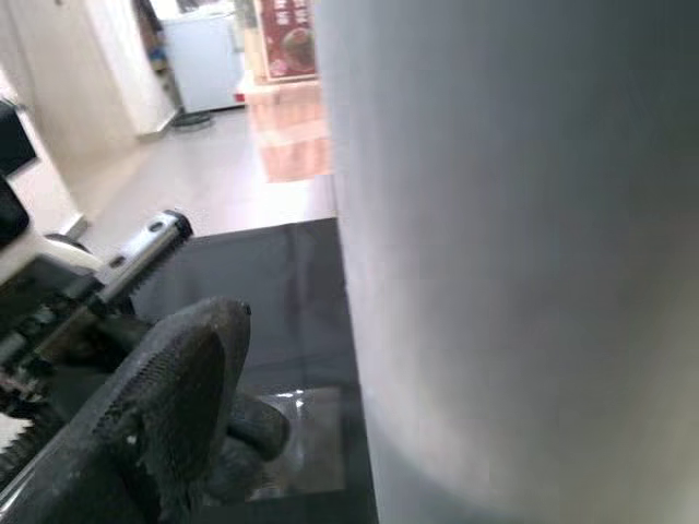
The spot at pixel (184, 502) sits 7 cm from the camera.
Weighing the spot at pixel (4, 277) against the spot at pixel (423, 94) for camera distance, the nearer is the spot at pixel (423, 94).
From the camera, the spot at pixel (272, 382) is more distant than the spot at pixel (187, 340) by 22 cm.
